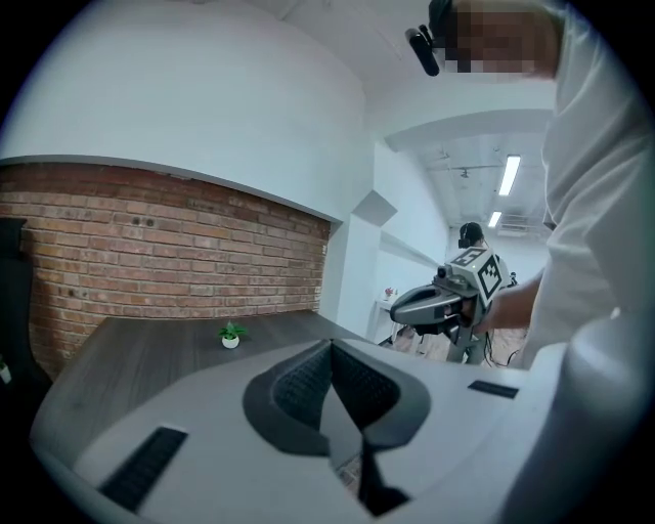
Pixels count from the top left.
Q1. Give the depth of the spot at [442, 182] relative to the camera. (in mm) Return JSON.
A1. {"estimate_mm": 2460}

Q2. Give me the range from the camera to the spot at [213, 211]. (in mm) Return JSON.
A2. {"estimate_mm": 642}

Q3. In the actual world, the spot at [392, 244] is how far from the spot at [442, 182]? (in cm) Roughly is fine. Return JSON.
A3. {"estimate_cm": 218}

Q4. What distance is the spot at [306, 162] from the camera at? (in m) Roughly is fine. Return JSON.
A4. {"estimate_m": 0.80}

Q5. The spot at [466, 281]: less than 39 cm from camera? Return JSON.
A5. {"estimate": true}

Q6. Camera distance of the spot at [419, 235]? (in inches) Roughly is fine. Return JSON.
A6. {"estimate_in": 83}

